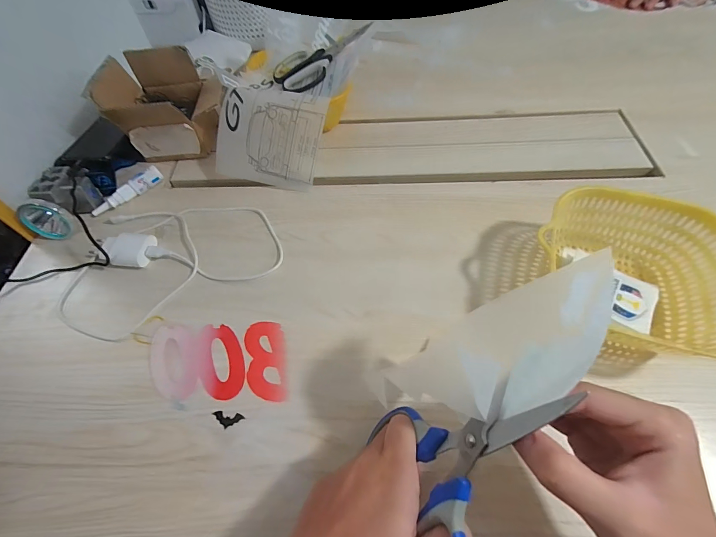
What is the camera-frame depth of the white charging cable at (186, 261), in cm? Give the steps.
Edges: (57, 310), (266, 214)
True size across the line of sight ≈ 29.1 cm
Size in pixels = sqrt((266 - 57)^2 + (310 - 214)^2) = 230 px
Focal length ≈ 350 px
Distance from the camera = focal length * true size / size in pixels = 350 * 29.1 / 230 = 44.3 cm
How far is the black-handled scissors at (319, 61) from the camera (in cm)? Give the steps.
Edges: (273, 71), (367, 31)
True size across the line of sight ≈ 16.6 cm
Size in pixels = sqrt((367 - 273)^2 + (71 - 31)^2) = 102 px
Distance from the camera = focal length * true size / size in pixels = 350 * 16.6 / 102 = 57.0 cm
